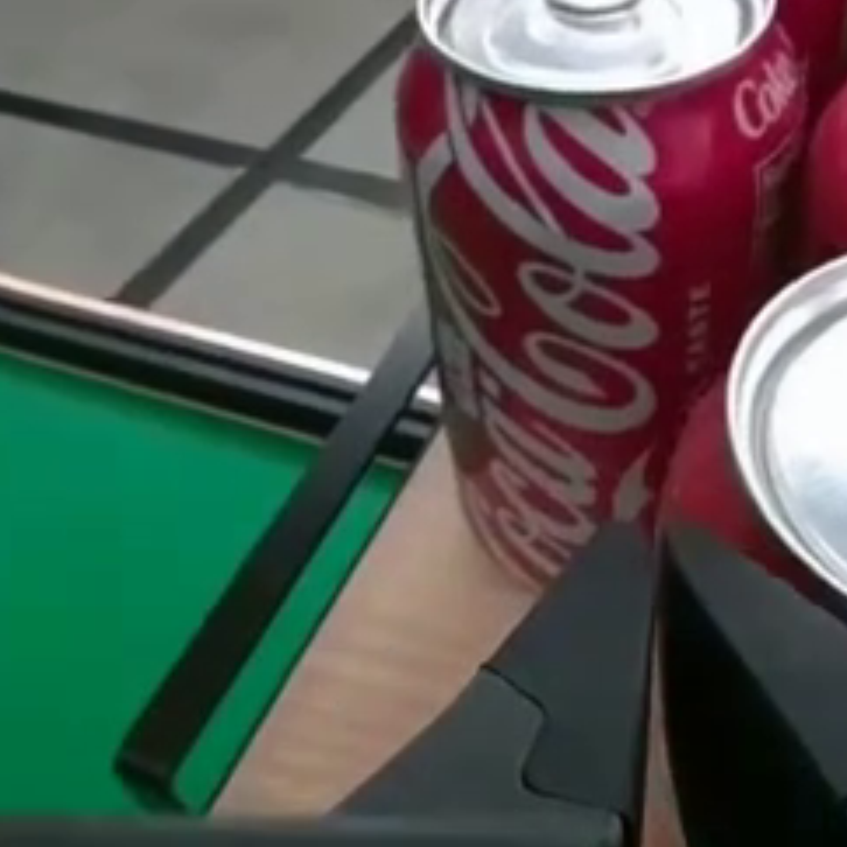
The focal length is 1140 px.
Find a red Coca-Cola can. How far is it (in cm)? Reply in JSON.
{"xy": [607, 78], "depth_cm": 15.0}
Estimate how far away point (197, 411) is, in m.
0.480
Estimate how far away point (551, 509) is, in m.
0.208
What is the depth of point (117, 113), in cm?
213.3
